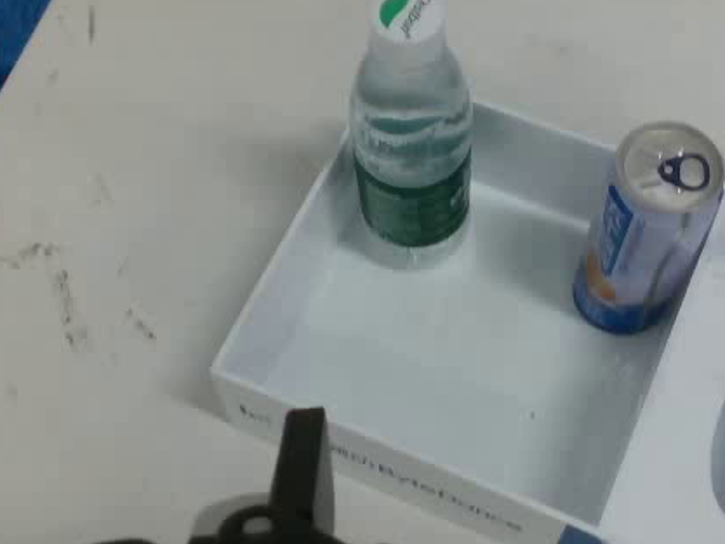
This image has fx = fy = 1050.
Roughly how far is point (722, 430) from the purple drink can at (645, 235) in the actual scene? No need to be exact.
roughly 96mm
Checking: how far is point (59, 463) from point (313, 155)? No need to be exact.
roughly 230mm
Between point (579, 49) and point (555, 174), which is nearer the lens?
point (555, 174)
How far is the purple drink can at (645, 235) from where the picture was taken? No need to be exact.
roughly 477mm
